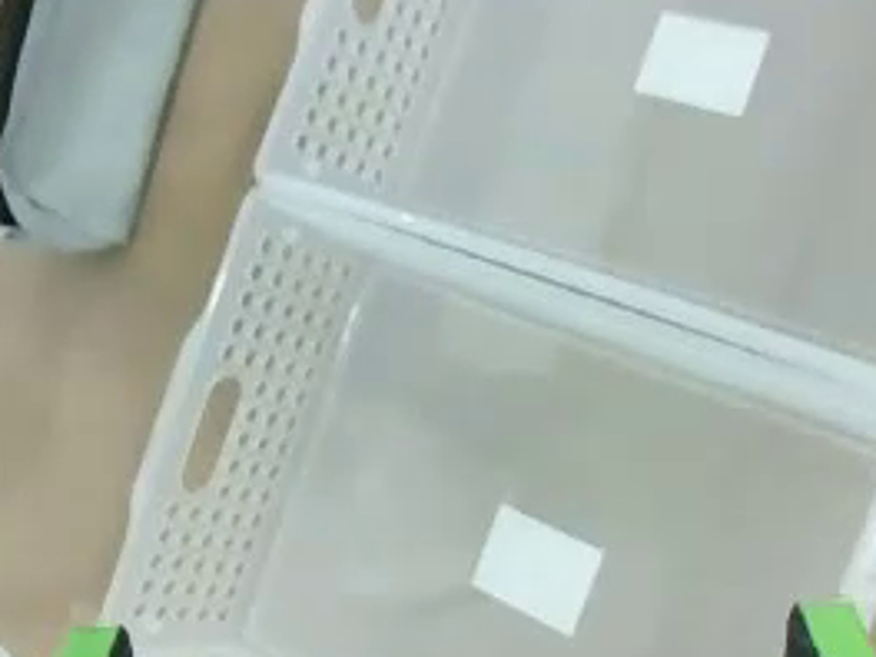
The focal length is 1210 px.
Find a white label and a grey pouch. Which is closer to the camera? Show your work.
White label: at (532, 565), depth ≈ 45.9 cm
Grey pouch: at (97, 1), depth ≈ 64.0 cm
Depths: 45.9 < 64.0
Answer: white label
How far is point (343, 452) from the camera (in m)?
0.526
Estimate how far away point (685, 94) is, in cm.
46.3
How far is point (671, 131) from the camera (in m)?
0.464
